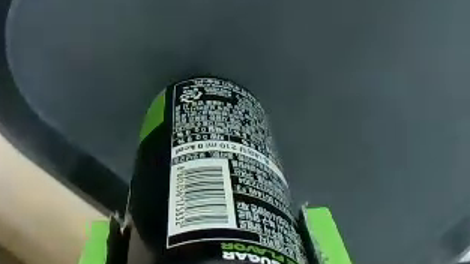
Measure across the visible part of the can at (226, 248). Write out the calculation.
Actual size ≈ 4.2 cm
Edges: (129, 235), (306, 259)
Size in pixels = √((306 - 129)² + (259 - 235)²) = 179 px
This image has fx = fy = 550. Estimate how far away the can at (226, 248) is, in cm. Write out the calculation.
Distance = focal length · actual size / size in pixels = 550 · 4.2 / 179 = 12.9 cm
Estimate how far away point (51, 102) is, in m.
0.23
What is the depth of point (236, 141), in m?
0.15
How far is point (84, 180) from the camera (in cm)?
23.9
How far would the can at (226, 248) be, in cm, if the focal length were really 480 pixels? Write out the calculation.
Distance = focal length · actual size / size in pixels = 480 · 4.2 / 179 = 11.3 cm
